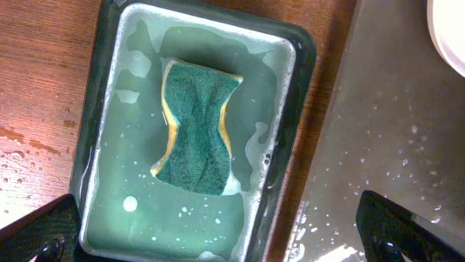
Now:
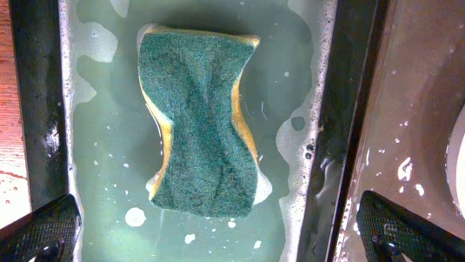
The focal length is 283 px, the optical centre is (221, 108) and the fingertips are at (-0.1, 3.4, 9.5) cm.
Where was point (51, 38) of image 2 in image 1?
[108, 56]
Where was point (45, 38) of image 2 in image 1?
[105, 56]
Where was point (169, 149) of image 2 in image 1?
[173, 142]
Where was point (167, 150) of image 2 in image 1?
[171, 142]
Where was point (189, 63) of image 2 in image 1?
[197, 86]
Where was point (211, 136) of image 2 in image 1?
[203, 136]
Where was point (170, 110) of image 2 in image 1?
[180, 114]
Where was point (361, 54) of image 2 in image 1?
[303, 96]
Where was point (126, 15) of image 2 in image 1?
[159, 49]
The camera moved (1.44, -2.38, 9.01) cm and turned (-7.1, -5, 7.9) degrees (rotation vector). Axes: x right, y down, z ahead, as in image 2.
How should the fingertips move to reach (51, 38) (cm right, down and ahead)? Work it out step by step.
Same point in image 1: (108, 56)
Lens distortion: small
Without the rotation = (108, 56) rotated by (7.1, 5, -7.9) degrees = (125, 36)
Disparity in x = 125 − 51 = 74 px
Pixels from centre = 125 − 221 = -96 px
Depth = (focal length × move right − pixels from centre × move ahead) / disparity = (283 × 1.44 − (-96) × 9.01) / 74 = (407.52 − (-864.96)) / 74 = 1272.48 / 74 = 17.2 cm
Right of the camera = (x − centre x) × depth / focal length = (51 − 221) × 17.2 / 283 = -10.3 cm
Down from the camera = (y − centre y) × depth / focal length = (38 − 108) × 17.2 / 283 = -4.3 cm
From the fingertips = (right, down, depth) − fingertips = (-10.3, -4.3, 17.2) − (-0.1, 3.4, 9.5) = (-10.2, -7.7, 7.7) cm
Between the fingers? no
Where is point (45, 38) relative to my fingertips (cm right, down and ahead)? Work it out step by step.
Same point in image 1: (105, 56)
Lens distortion: small
Without the rotation = (105, 56) rotated by (7.1, 5, -7.9) degrees = (122, 36)
Disparity in x = 122 − 45 = 77 px
Pixels from centre = 122 − 221 = -99 px
Depth = (focal length × move right − pixels from centre × move ahead) / disparity = (283 × 1.44 − (-99) × 9.01) / 77 = (407.52 − (-891.99)) / 77 = 1299.51 / 77 = 16.9 cm
Right of the camera = (x − centre x) × depth / focal length = (45 − 221) × 16.9 / 283 = -10.5 cm
Down from the camera = (y − centre y) × depth / focal length = (38 − 108) × 16.9 / 283 = -4.2 cm
From the fingertips = (right, down, depth) − fingertips = (-10.5, -4.2, 16.9) − (-0.1, 3.4, 9.5) = (-10.4, -7.6, 7.4) cm
Between the fingers? no
